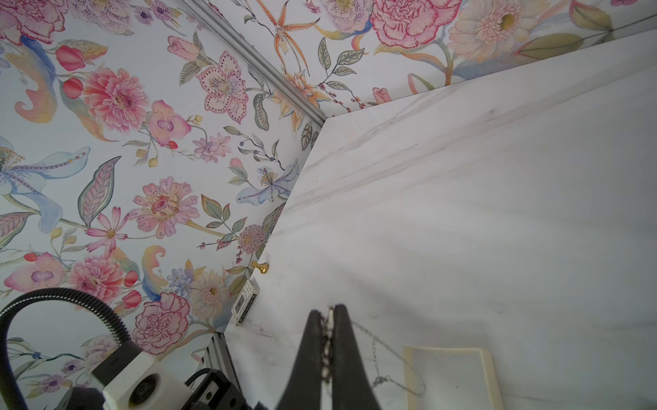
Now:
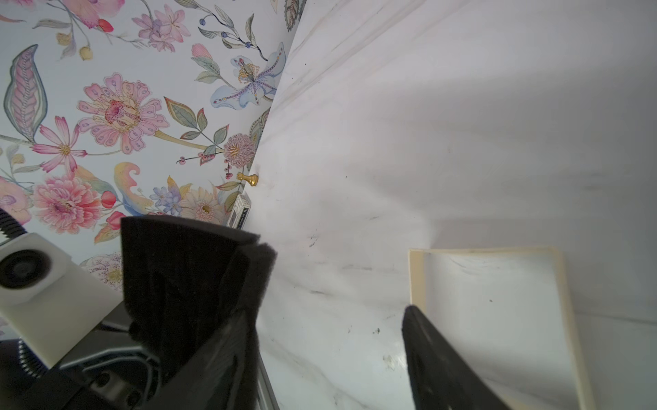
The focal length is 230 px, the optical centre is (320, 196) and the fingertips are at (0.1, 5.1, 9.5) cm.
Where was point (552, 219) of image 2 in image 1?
[482, 330]
